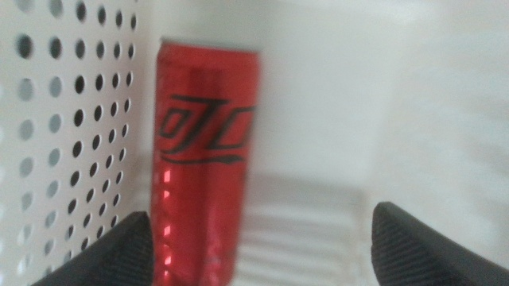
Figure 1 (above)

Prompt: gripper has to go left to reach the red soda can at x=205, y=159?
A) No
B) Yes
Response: B

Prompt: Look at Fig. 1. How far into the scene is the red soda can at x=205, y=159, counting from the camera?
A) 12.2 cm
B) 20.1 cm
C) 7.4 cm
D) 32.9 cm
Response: B

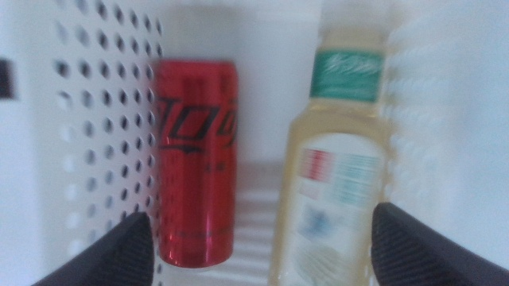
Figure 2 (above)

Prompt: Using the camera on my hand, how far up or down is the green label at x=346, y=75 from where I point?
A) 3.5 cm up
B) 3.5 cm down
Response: A

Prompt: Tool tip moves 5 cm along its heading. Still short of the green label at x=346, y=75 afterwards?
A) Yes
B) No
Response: A

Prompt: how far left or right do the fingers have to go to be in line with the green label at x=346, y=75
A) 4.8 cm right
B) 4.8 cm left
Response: A

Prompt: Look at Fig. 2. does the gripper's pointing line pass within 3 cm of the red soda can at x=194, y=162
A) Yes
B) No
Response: B

